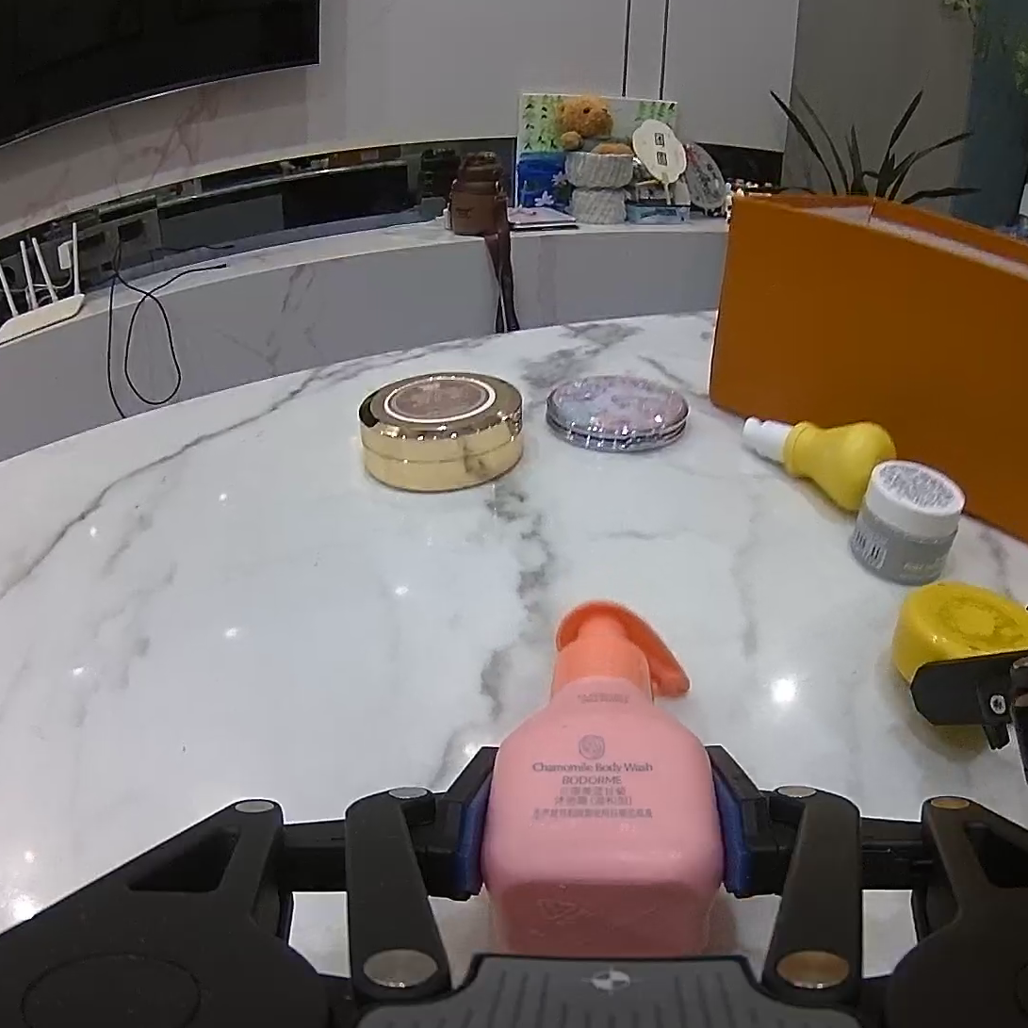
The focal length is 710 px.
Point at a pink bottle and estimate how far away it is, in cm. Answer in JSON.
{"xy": [603, 828], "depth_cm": 10.7}
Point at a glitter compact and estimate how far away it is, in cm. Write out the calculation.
Location: (597, 411)
Opposite edges: (546, 414), (688, 414)
Apparent size = 688 − 546 = 142 px
Physical size ≈ 6.8 cm
Depth = focal length × physical size ÷ apparent size = 710 × 6.8 ÷ 142 = 34.0 cm
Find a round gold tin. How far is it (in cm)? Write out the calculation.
Location: (446, 428)
Opposite edges: (361, 436), (521, 427)
Apparent size = √((521 − 361)² + (436 − 427)²) = 160 px
Physical size ≈ 6.8 cm
Depth = focal length × physical size ÷ apparent size = 710 × 6.8 ÷ 160 = 30.2 cm
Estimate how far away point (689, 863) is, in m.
0.105
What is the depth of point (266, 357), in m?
1.126
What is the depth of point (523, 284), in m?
1.274
